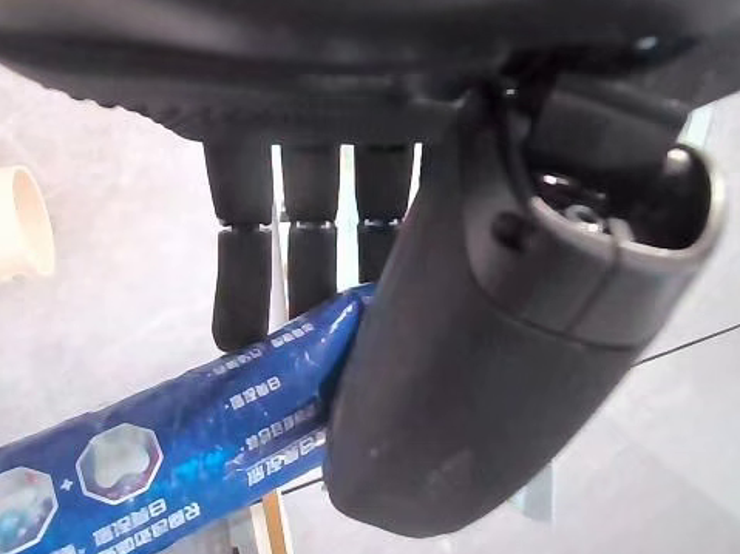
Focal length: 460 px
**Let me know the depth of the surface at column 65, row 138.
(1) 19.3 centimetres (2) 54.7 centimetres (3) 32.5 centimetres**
3

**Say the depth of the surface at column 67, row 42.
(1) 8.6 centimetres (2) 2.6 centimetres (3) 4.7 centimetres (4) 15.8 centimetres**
3

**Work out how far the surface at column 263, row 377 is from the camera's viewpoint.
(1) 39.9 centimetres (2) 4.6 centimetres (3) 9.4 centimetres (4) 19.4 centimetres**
3

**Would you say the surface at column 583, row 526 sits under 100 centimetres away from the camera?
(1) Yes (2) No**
1

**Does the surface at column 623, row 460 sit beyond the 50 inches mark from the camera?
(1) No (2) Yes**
1

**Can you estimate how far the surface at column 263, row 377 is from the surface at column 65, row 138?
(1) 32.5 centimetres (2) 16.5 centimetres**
1

